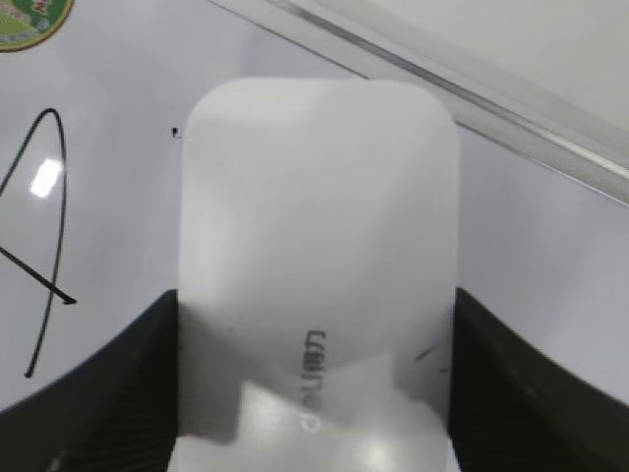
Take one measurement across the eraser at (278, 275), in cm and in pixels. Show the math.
Real span ≈ 6.1 cm
Endpoints: (179, 272), (455, 281)
Span in the image = √((455 - 179)² + (281 - 272)²) = 276 px
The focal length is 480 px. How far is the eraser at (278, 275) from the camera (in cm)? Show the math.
Distance from the camera = focal length × real span / span in the image = 480 × 6.1 / 276 = 10.6 cm
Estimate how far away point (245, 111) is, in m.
0.109
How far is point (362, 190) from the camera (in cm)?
10.7
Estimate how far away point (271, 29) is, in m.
0.197
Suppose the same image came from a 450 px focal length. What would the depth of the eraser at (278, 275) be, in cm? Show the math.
Distance from the camera = focal length × real span / span in the image = 450 × 6.1 / 276 = 9.9 cm
